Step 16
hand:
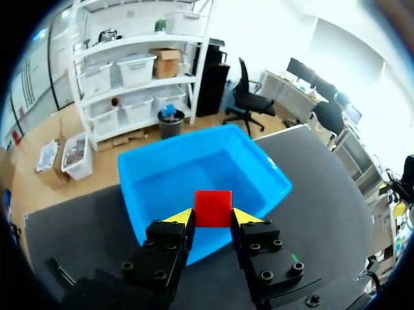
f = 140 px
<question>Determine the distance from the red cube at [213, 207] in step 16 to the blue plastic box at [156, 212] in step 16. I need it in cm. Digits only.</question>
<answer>13.3</answer>
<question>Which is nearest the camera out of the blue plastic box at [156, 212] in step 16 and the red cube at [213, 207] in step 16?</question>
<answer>red cube</answer>
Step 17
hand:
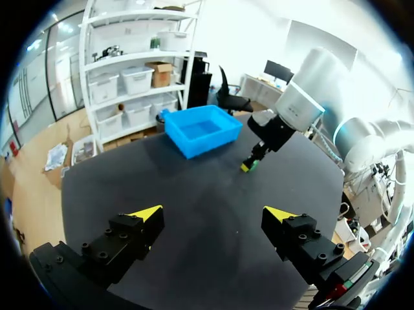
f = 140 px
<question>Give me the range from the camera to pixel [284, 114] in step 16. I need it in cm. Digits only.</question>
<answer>233.9</answer>
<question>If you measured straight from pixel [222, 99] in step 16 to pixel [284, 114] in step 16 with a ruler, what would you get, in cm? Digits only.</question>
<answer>144.1</answer>
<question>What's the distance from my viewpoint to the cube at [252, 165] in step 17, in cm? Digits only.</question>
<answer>37.8</answer>
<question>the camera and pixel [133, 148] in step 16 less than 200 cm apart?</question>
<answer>Yes</answer>
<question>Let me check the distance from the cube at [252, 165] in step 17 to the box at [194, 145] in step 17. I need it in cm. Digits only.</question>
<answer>17.6</answer>
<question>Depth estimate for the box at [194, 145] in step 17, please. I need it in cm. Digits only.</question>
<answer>37.6</answer>
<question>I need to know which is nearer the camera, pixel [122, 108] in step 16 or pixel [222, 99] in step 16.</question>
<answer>pixel [122, 108] in step 16</answer>
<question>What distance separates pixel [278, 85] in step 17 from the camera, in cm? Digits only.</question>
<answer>231.5</answer>
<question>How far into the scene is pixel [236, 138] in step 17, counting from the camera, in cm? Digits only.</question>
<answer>51.4</answer>
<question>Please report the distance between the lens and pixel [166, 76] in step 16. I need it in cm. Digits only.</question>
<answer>96.8</answer>
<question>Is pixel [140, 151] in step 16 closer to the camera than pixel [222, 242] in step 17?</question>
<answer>Yes</answer>
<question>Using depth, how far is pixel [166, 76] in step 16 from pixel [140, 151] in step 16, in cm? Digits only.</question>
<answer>108.4</answer>
